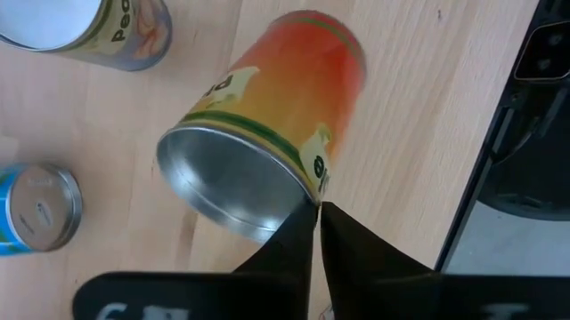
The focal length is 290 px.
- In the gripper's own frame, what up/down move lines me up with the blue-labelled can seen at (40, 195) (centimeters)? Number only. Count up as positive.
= -3.9
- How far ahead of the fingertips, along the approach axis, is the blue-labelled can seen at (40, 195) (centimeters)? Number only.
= 9.2
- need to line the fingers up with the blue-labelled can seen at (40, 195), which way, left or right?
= left
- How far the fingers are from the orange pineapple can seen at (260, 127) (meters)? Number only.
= 0.040
